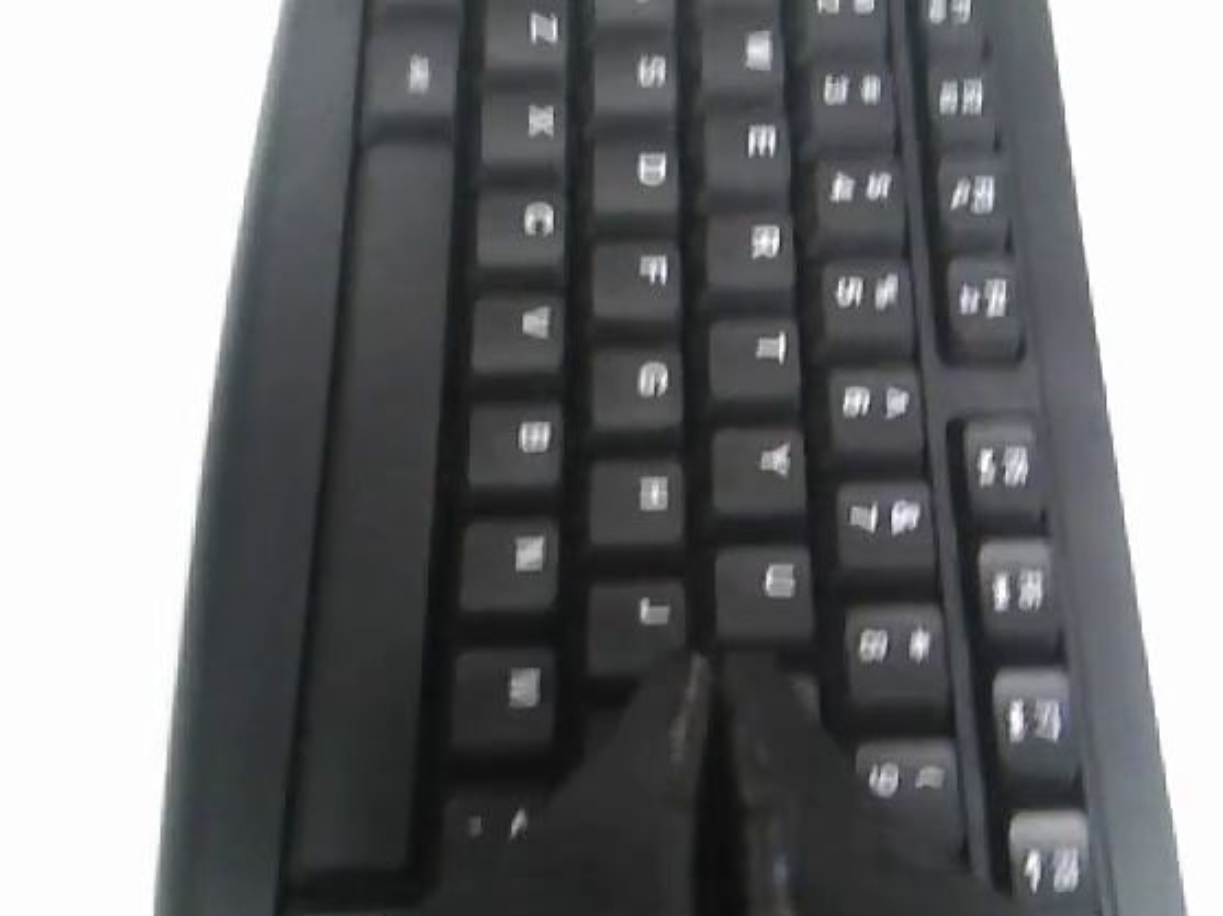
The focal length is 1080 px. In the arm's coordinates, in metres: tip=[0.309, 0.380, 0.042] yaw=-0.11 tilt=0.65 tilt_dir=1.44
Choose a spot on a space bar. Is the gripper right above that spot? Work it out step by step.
Space bar: pixel (363, 701)
Spot straight below the gripper: (701, 792)
Gap right in the picture ≈ -0.050 m
Gap up in the picture ≈ 0.012 m
Picture right, in the arm's axes = (cos(yaw), sin(yaw)) = (cos(-0.11), sin(-0.11)) = (0.994, -0.110)
Picture up, in the arm's axes = (-sin(yaw), cos(yaw)) = (0.110, 0.994)
Move = gap right × picture right + gap up × picture up = -0.050 × (0.994, -0.110) + 0.012 × (0.110, 0.994) = (-0.048, 0.017) m
Target = tip + move = (0.309, 0.380) + (-0.048, 0.017) = (0.261, 0.397) m
Length of the move = √((-0.048)² + 0.017²) = 0.051 m
Lined up (within 0.02 m)? 0.051 ≥ 0.02, so no
